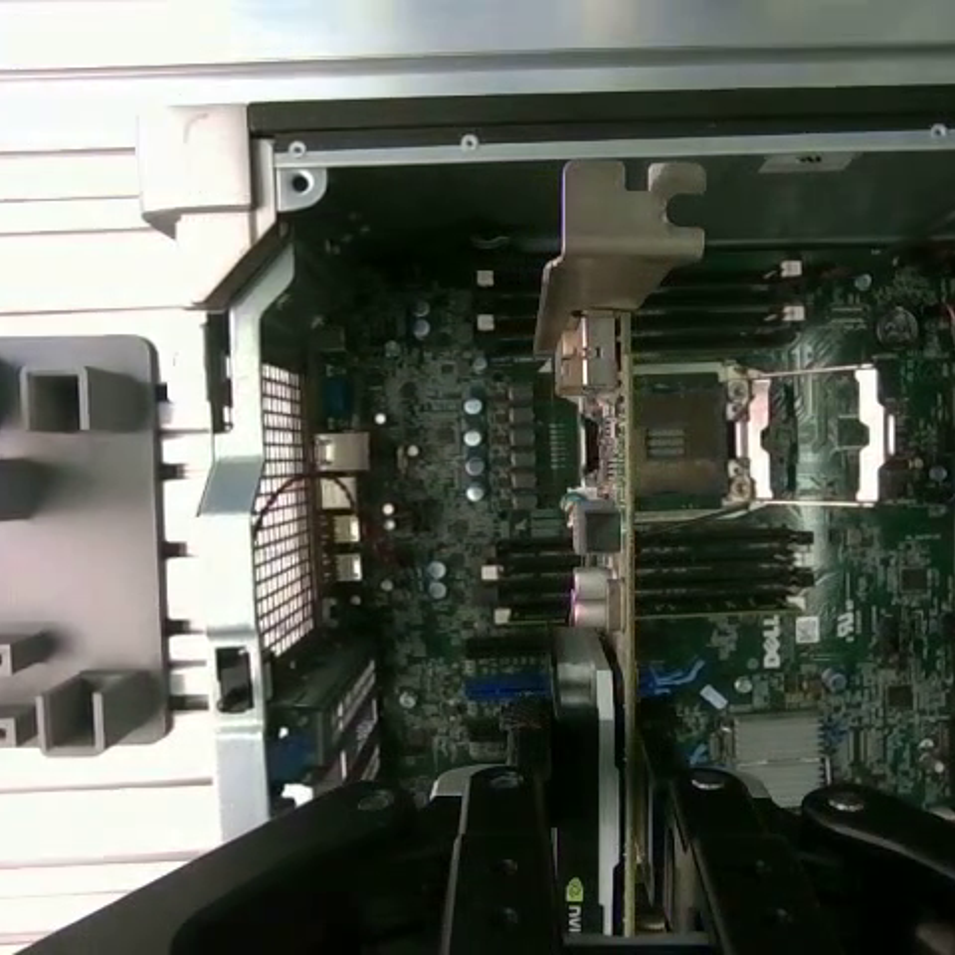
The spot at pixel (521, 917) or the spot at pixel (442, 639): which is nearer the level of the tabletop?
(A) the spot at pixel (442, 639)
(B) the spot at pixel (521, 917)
(A) the spot at pixel (442, 639)
